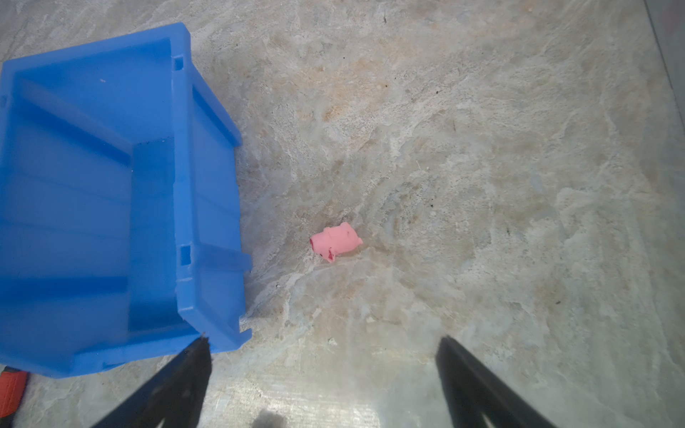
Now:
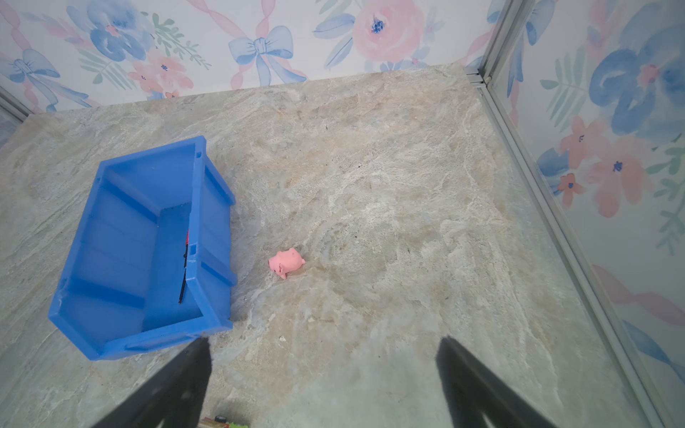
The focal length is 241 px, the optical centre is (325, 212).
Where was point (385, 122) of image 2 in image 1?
[478, 15]
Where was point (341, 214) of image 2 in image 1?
[411, 169]
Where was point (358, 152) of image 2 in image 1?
[435, 68]
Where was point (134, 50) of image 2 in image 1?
out of view
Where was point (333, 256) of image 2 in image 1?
[399, 233]
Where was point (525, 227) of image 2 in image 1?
out of view
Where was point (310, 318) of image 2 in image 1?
[369, 317]
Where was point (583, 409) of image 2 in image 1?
out of view
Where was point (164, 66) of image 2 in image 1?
out of view
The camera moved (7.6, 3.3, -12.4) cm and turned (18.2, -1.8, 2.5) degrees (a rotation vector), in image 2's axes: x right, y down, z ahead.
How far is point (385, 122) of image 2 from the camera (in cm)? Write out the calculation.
In image 1: (478, 15)
Lens distortion: small, but non-square pixels can throw off triangulation
Depth ≈ 47.7 cm
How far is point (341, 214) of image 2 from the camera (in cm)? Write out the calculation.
In image 1: (411, 169)
Lens distortion: small
Corrected for the turn = (411, 169) rotated by (-18.2, 1.8, -2.5) degrees = (419, 242)
Disparity in x = 419 - 341 = 78 px
Pixels from centre = 419 - 325 = 94 px
Depth = (focal length · move right - pixels from centre · move ahead) / disparity = (241 · 7.6 - 94 · (-12.4)) / 78 = (1831.6 - (-1165.6)) / 78 = 2997.2 / 78 = 38.4 cm
